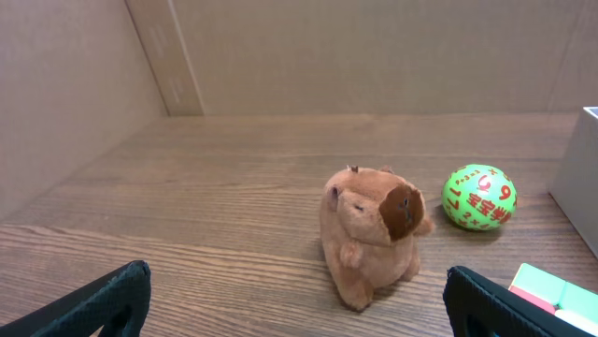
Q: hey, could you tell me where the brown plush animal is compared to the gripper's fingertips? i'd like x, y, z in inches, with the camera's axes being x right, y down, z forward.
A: [2.1, 0.1, 4.5]
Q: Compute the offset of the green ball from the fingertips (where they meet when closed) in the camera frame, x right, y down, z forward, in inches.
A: [6.5, -0.5, 7.2]
